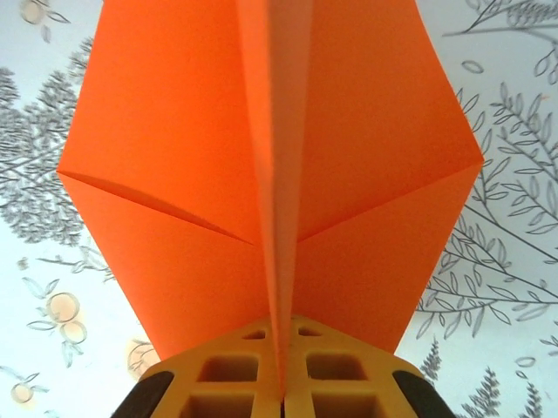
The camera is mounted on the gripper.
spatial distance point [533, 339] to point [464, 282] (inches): 1.0
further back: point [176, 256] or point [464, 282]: point [464, 282]
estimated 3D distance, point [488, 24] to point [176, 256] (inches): 4.0
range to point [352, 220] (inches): 3.1
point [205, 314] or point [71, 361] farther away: point [71, 361]
